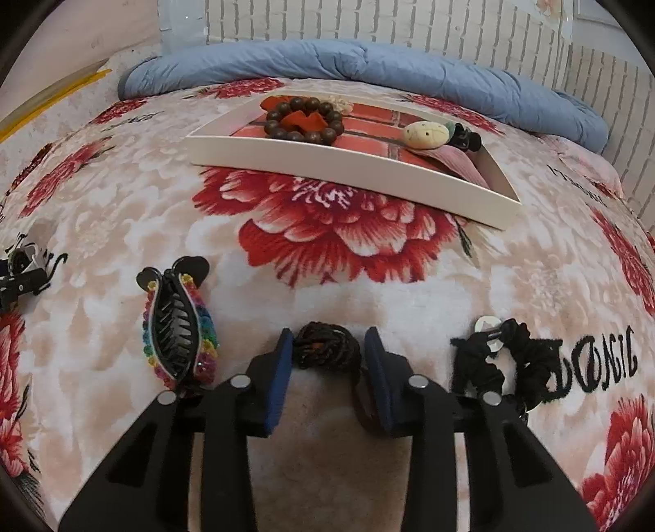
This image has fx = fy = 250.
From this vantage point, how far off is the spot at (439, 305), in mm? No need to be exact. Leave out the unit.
143

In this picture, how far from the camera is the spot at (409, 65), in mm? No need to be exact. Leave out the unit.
539

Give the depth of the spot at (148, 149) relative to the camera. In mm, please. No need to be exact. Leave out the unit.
261

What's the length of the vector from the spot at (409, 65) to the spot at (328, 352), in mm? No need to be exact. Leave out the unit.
808

